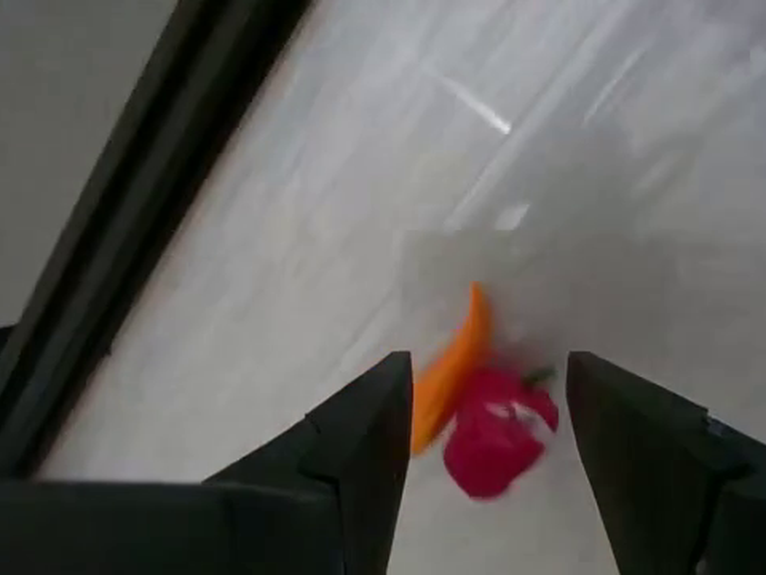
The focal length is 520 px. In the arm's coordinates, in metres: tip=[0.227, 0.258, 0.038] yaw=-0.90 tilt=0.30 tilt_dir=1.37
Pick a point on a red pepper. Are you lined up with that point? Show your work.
Red pepper: at (505, 416)
Spot straight below the gripper: (510, 344)
Error right in the image ≈ 0.000 m
Error up in the image ≈ -0.014 m
Image right, in the arm's axes = (cos(yaw), sin(yaw)) = (cos(-0.90), sin(-0.90)) = (0.622, -0.783)
Image up, in the arm's axes = (-sin(yaw), cos(yaw)) = (0.783, 0.622)
Move = error right × image right + error up × image up = 0.000 × (0.622, -0.783) + (-0.014) × (0.783, 0.622) = (-0.011, -0.009) m
Target = tip + move = (0.227, 0.258) + (-0.011, -0.009) = (0.216, 0.249) m
Distance to move = √((-0.011)² + (-0.009)²) = 0.014 m
Lined up (within 0.02 m)? 0.014 < 0.02, so yes
